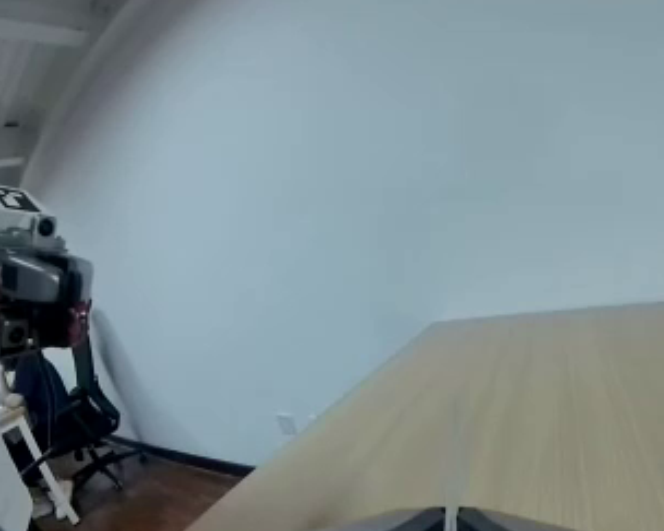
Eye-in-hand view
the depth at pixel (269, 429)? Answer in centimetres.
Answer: 150.5 centimetres
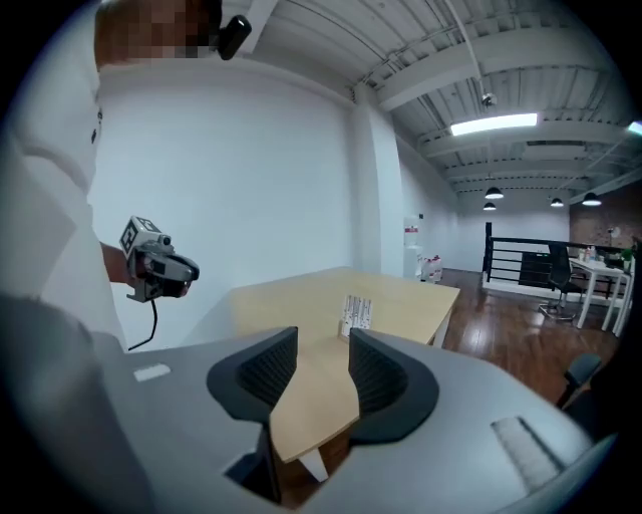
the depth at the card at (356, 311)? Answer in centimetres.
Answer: 42.7 centimetres
